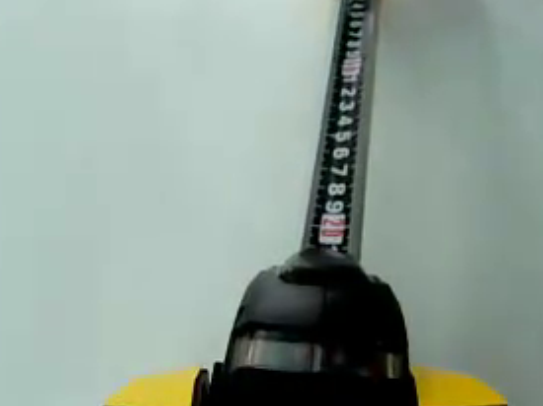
The spot at pixel [476, 332] vs the black tape measure case @ [310, 399]: is the first one nearer the camera? no
Say whether the spot at pixel [243, 77] sits closer to the lens than the spot at pixel [143, 192] does. no
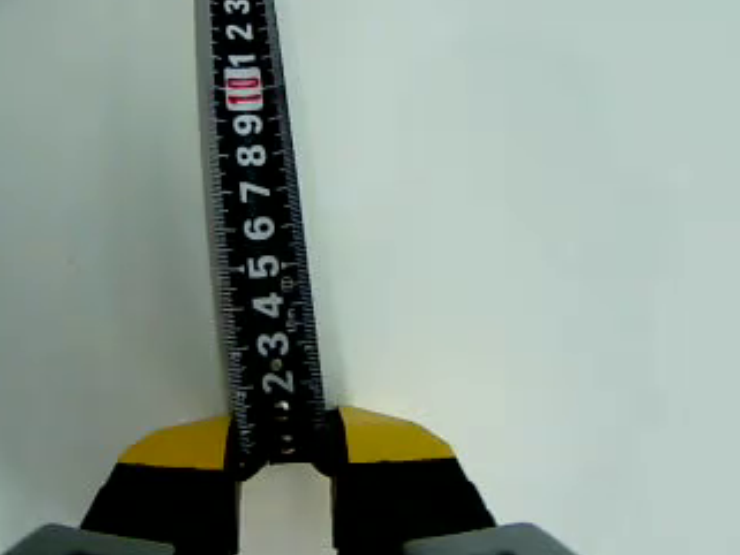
The spot at pixel [545, 330] vs the blade @ [250, 123]: is the first one nearer the camera? no
